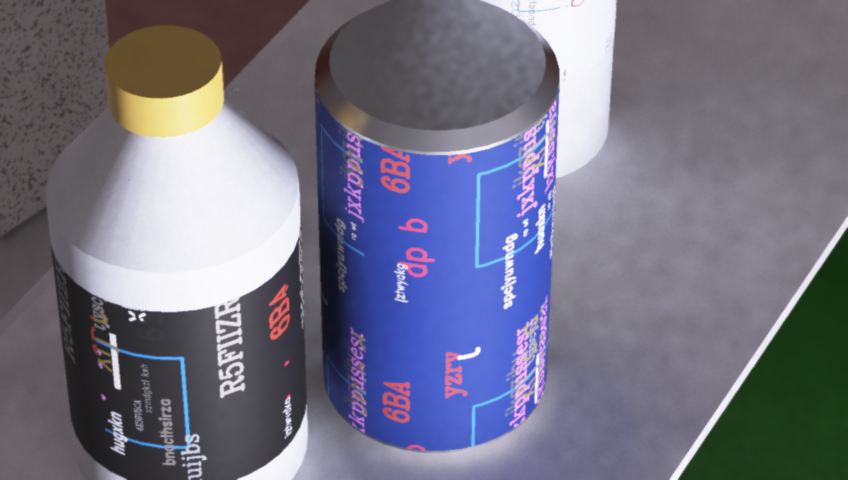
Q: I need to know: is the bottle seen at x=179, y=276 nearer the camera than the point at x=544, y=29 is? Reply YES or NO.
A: YES
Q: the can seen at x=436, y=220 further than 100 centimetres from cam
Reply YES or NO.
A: NO
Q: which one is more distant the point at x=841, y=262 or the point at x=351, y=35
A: the point at x=841, y=262
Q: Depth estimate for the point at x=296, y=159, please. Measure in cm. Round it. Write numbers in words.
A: ninety-two centimetres
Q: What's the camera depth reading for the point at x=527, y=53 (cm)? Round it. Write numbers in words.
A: seventy-six centimetres
